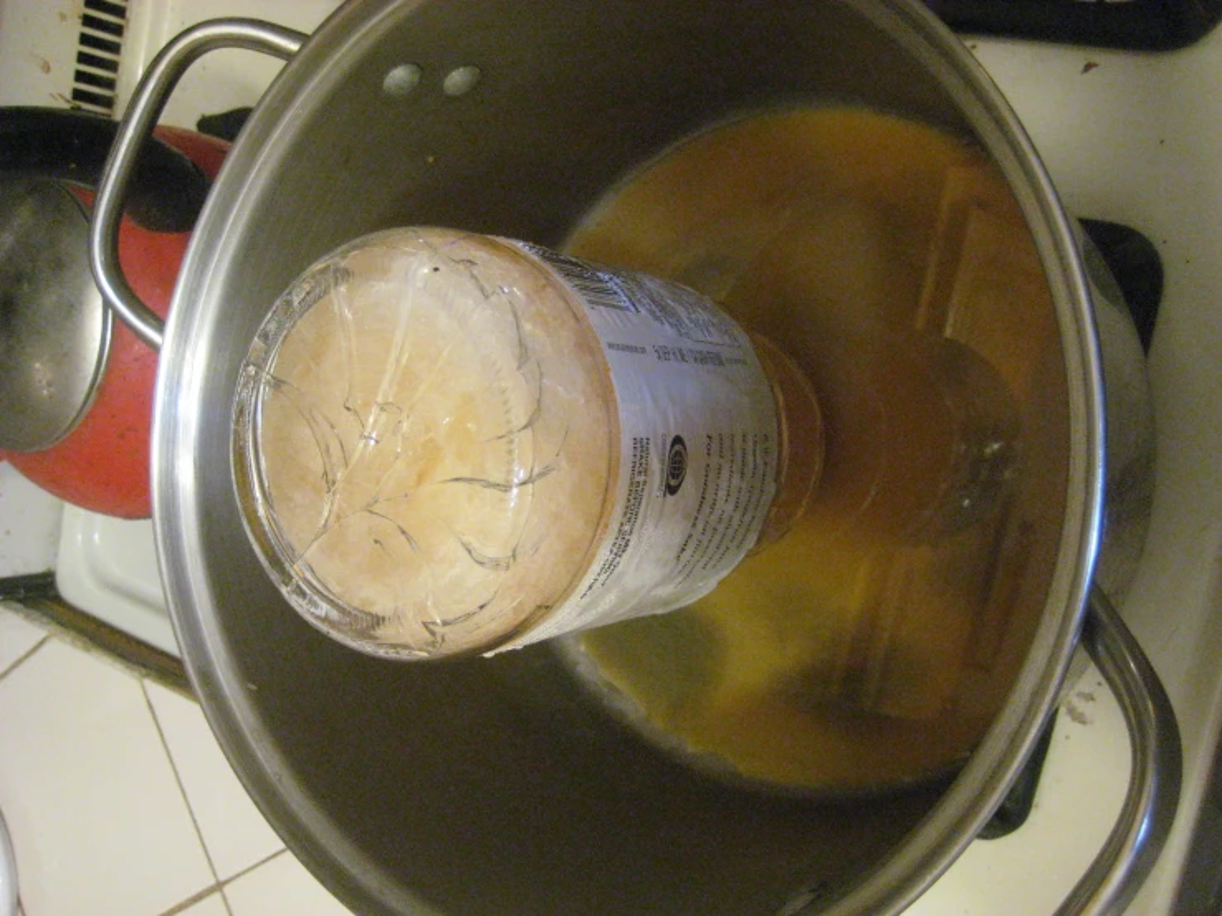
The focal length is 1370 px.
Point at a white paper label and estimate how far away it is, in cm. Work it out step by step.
Location: (670, 445)
Edge pixels: (663, 610), (673, 286)
Size in the image = sqrt((673 - 663)^2 + (610 - 286)^2) = 324 px
Real size: about 8.5 cm
Distance from the camera = focal length * real size / size in the image = 1370 * 8.5 / 324 = 35.9 cm
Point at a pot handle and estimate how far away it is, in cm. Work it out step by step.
Location: (139, 134)
Edge pixels: (103, 300), (219, 22)
Size in the image = sqrt((219 - 103)^2 + (300 - 22)^2) = 301 px
Real size: about 8.5 cm
Distance from the camera = focal length * real size / size in the image = 1370 * 8.5 / 301 = 38.7 cm
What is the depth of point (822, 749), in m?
0.470
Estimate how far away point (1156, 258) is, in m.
0.412
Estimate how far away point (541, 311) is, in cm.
32.8
